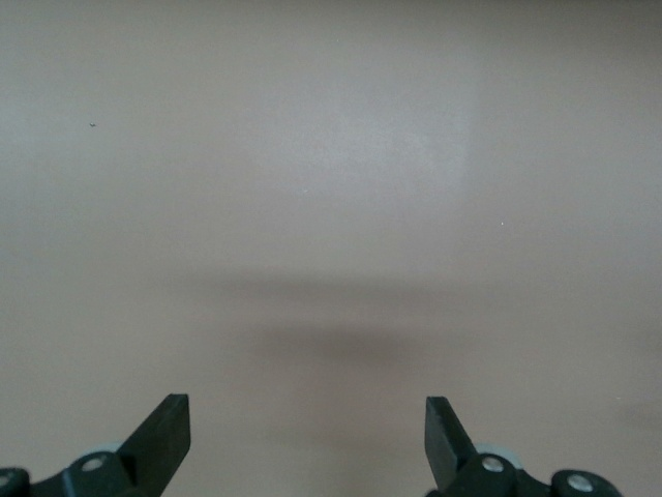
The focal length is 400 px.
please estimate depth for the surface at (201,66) Roughly 53.2 cm.
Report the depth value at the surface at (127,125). Roughly 54.6 cm.
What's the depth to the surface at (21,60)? Roughly 53.9 cm.
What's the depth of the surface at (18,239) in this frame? Roughly 57.3 cm.
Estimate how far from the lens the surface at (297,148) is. Roughly 54.2 cm.
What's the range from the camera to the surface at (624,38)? Roughly 50.7 cm.
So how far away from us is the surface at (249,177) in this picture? Roughly 54.9 cm.
